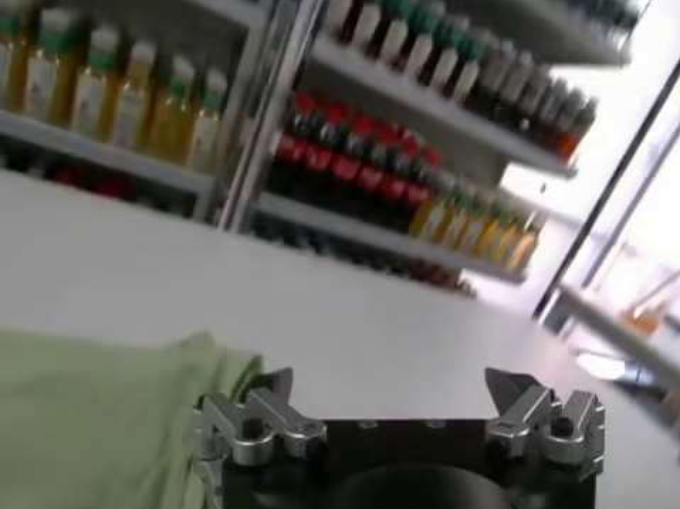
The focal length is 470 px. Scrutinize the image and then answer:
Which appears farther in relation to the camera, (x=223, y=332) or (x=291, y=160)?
(x=291, y=160)

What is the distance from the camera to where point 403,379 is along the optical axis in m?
0.47

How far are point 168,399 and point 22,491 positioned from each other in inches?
3.74

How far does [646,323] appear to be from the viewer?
3.901ft

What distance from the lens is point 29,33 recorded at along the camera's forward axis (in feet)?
2.97

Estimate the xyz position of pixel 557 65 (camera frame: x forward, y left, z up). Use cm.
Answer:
(155.4, -74.4, 64.6)

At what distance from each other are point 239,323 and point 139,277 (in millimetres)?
102

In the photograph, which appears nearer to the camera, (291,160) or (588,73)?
(291,160)

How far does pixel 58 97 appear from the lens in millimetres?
922

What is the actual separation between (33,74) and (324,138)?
57.6cm

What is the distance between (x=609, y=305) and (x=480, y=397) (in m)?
1.02

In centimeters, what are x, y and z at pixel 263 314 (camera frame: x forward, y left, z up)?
(46.8, 7.6, -5.9)

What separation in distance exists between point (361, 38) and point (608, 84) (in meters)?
1.39

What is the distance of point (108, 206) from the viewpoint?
54.3cm

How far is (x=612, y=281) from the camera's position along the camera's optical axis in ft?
8.11

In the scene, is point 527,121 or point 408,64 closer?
point 408,64

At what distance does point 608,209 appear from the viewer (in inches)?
90.38

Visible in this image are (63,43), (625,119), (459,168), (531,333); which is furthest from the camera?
(625,119)

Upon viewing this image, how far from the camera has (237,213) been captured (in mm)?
988

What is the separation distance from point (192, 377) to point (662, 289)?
1286 millimetres

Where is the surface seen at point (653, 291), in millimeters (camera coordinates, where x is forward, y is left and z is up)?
(1207, -852, -100)

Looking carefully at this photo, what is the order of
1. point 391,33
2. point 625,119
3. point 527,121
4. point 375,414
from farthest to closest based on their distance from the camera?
point 625,119 → point 527,121 → point 391,33 → point 375,414

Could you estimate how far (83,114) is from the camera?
3.088ft
